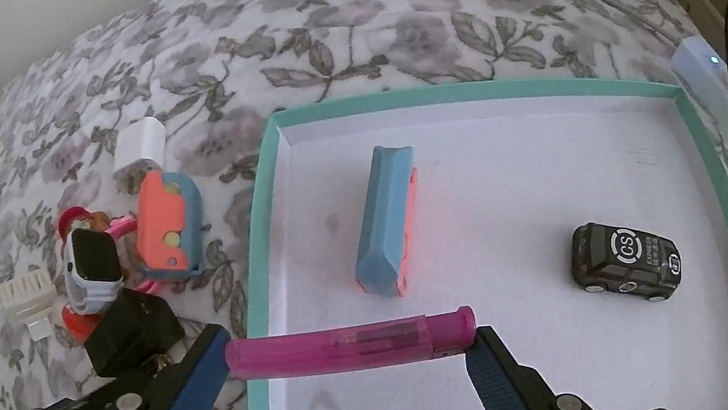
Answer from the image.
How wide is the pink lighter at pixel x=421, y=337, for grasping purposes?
0.014 m
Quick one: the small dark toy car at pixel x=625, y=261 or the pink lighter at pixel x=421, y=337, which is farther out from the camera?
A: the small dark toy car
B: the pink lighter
A: the small dark toy car
